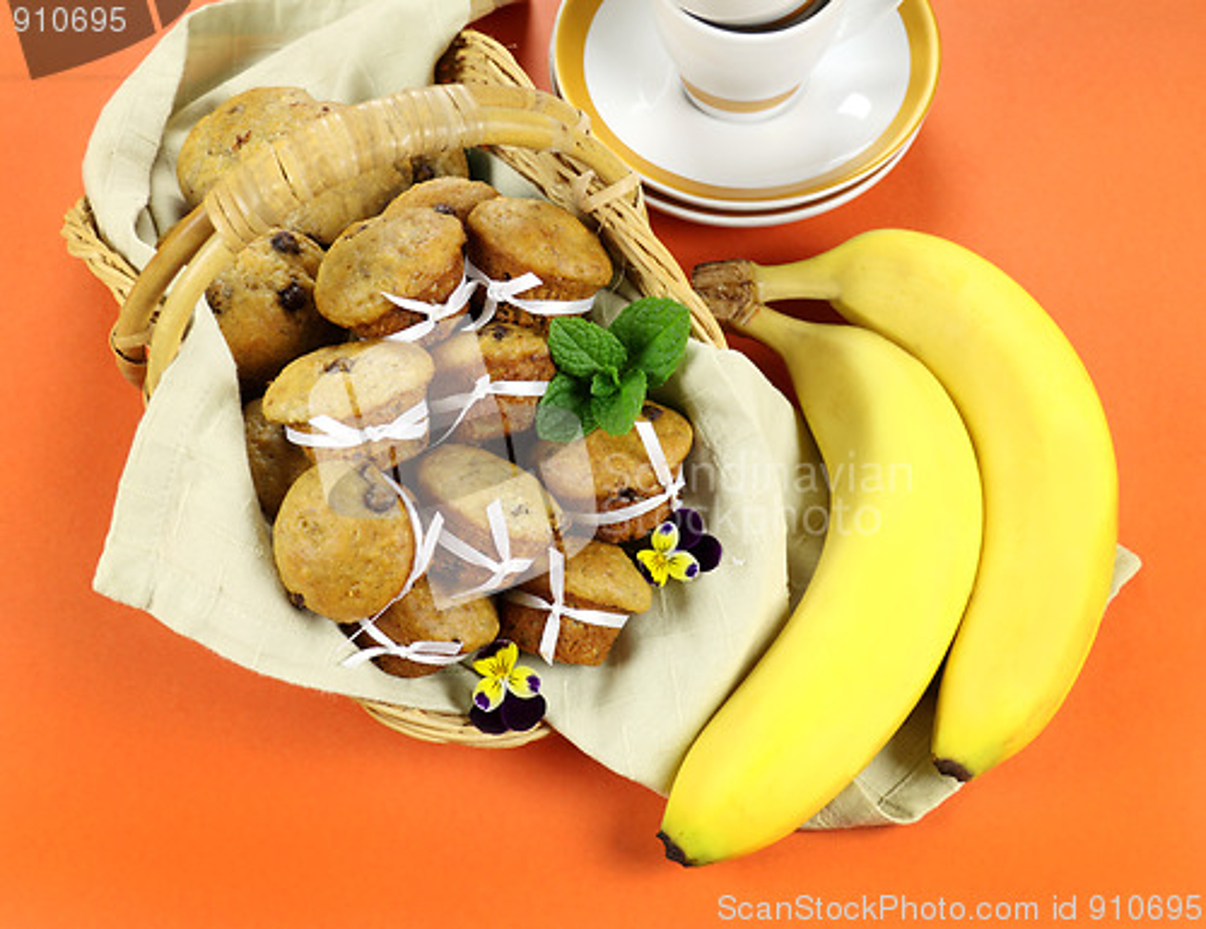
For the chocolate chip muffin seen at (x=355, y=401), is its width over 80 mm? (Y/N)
N.

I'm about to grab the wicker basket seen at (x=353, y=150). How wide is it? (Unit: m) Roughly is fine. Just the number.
0.20

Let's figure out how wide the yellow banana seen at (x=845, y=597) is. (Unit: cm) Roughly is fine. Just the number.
5

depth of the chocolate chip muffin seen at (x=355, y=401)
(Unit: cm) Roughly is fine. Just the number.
50

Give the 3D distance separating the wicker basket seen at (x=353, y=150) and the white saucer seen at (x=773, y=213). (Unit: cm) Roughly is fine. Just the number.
17

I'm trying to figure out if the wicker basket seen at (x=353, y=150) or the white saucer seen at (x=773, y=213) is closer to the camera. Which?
wicker basket

